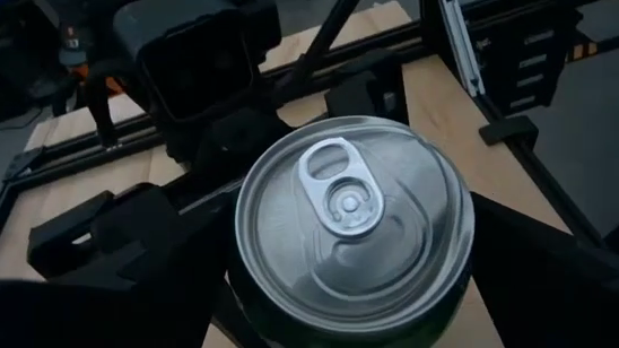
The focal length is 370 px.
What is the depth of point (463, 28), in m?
0.477
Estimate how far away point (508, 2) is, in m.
0.550
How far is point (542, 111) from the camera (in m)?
1.382
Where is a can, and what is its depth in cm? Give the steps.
Position in the image: (355, 217)
Opposite edges: (235, 232), (472, 232)
Size in pixels = 472 - 235 = 237 px
Physical size ≈ 5.6 cm
Distance = focal length * physical size / size in pixels = 370 * 5.6 / 237 = 8.7 cm
